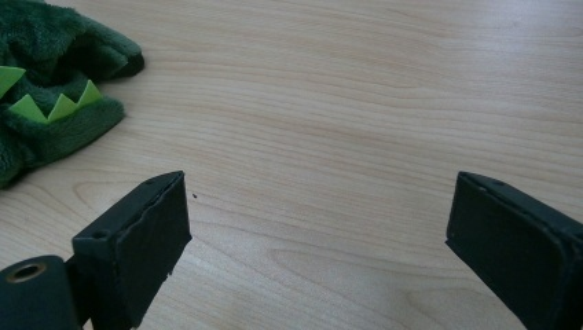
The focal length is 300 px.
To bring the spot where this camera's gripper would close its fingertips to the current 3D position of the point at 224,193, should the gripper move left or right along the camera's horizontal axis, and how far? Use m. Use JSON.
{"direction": "left", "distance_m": 0.043}

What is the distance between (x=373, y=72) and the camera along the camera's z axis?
0.660ft

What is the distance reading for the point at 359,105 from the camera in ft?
0.602

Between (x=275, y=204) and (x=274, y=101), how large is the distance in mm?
74

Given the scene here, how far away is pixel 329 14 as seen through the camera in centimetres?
25.0

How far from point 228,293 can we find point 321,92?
0.129 m

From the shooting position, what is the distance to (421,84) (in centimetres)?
19.0

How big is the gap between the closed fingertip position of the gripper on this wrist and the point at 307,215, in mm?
35

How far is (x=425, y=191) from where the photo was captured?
0.477 ft

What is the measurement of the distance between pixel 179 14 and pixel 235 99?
0.135m

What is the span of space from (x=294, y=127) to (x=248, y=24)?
126mm

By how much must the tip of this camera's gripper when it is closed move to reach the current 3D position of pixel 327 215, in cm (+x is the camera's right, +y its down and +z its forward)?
(0.9, 1.7, 2.9)

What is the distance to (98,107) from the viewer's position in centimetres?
17.6

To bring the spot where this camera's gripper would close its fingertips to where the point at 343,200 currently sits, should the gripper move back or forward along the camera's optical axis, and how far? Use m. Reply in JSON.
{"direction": "forward", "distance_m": 0.034}

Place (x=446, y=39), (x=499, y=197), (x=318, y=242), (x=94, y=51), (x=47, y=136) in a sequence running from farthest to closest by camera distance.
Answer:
1. (x=446, y=39)
2. (x=94, y=51)
3. (x=47, y=136)
4. (x=318, y=242)
5. (x=499, y=197)

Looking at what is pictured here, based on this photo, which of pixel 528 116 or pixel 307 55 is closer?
pixel 528 116

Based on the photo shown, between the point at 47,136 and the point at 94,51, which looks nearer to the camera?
the point at 47,136

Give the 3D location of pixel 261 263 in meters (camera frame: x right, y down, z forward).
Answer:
(-0.013, 0.043, 0.131)

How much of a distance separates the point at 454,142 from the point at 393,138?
32 millimetres

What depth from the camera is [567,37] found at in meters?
0.208

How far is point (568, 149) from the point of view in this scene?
0.505ft

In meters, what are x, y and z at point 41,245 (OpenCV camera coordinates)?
(-0.120, 0.039, 0.143)

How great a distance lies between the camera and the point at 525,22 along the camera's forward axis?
0.222 metres

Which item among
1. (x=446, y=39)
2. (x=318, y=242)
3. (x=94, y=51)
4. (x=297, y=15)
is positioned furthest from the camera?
(x=297, y=15)

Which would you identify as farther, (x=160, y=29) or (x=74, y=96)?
(x=160, y=29)

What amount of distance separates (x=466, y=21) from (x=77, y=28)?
271mm

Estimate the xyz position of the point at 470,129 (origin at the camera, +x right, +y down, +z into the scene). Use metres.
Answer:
(0.101, -0.019, 0.166)
